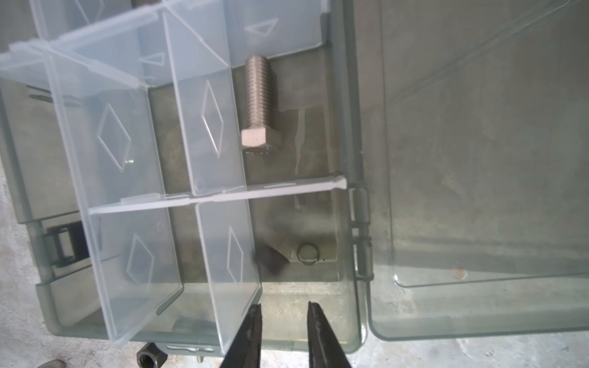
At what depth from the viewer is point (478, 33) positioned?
10.9cm

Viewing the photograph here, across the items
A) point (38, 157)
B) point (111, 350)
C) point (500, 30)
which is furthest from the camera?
point (111, 350)

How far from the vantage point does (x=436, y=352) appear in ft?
0.45

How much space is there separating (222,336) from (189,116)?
10.0 centimetres

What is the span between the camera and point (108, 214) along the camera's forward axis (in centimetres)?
11.6

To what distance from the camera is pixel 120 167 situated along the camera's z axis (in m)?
0.12

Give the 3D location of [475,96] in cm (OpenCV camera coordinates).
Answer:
(10.4, -5.1, 11.3)

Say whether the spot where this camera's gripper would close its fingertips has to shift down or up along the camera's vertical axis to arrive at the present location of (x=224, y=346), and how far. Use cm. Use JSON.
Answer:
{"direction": "down", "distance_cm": 1.9}

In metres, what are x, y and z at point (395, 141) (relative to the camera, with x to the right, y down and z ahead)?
(0.066, -0.031, 0.123)

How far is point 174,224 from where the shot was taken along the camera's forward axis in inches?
6.31

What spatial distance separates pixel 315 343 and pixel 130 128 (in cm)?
15.4

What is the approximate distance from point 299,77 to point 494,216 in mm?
138

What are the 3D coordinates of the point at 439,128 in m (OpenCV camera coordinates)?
(0.089, -0.037, 0.118)

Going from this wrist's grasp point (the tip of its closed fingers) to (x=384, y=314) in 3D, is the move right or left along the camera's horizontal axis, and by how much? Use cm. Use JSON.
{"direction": "right", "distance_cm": 7.0}

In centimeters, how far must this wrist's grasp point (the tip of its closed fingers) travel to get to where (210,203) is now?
6.0

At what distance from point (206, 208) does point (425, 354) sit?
0.551ft

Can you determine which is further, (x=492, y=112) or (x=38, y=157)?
(x=38, y=157)

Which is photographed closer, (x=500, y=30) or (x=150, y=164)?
(x=500, y=30)

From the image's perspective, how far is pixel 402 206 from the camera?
128 millimetres

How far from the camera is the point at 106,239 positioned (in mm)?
115

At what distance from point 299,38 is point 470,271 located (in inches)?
6.61

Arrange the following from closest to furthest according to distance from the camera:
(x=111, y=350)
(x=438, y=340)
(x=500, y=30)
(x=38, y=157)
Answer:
(x=500, y=30) < (x=438, y=340) < (x=38, y=157) < (x=111, y=350)

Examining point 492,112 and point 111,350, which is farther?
point 111,350

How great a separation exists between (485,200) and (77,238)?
26.9cm

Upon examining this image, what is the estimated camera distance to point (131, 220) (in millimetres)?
128

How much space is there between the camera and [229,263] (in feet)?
0.38

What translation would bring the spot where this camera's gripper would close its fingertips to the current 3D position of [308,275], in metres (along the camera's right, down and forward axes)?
(0.018, 0.002, 0.052)
